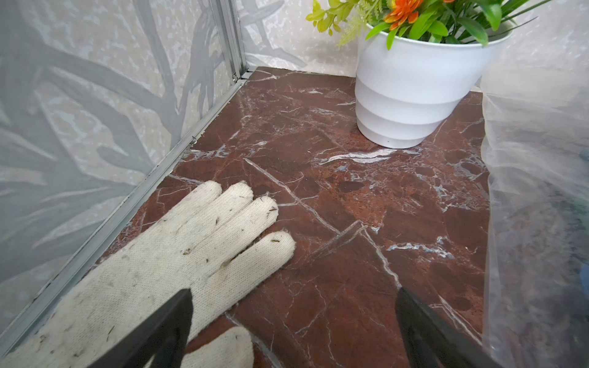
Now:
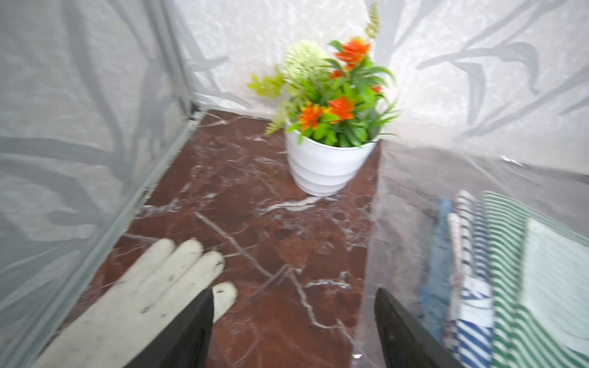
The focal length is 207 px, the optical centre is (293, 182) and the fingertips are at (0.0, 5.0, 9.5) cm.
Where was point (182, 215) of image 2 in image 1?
[230, 161]
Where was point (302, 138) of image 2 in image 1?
[392, 39]
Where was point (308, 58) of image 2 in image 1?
out of view
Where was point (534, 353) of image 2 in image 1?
out of view
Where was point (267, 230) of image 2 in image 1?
[330, 181]
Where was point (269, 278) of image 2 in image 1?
[335, 234]
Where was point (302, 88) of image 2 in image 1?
out of view
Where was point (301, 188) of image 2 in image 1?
[370, 137]
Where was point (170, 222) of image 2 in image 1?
[217, 166]
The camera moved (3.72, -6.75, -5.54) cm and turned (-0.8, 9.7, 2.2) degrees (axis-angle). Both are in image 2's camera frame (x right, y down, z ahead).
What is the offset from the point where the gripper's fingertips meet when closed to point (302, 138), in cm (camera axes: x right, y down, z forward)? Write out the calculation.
Match in image 1: (392, 39)
Lens distortion: small
Corrected for the turn = (392, 39) rotated by (0.8, -9.7, -2.2) degrees = (347, 41)
Shift in y = 41 − 138 = -97 px
Pixels from centre = 41 − 182 = -141 px
Depth = (focal length × move down − pixels from centre × move ahead) ÷ shift = (207 × (-6.75) − (-141) × (-5.54)) ÷ (-97) = (-1397.25 − 781.14) ÷ (-97) = -2178.39 ÷ (-97) = 22.5 cm
Right of the camera ≈ 1.0 cm
Down from the camera ≈ -4.5 cm
From the fingertips = (right, down, depth) − fingertips = (1.0, -4.5, 22.5) − (0.0, 5.0, 9.5) = (1.0, -9.5, 13.0) cm
Is that point where the fingertips would close? no
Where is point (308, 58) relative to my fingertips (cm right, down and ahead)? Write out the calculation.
Match in image 1: out of view, so can't triangulate
Depth by eye ≈ 25.0 cm
Right of the camera ≈ 1.8 cm
Down from the camera ≈ -14.0 cm
From the fingertips = (right, down, depth) − fingertips = (1.8, -14.0, 25.0) − (0.0, 5.0, 9.5) = (1.8, -19.0, 15.5) cm
Is that point where the fingertips would close? no
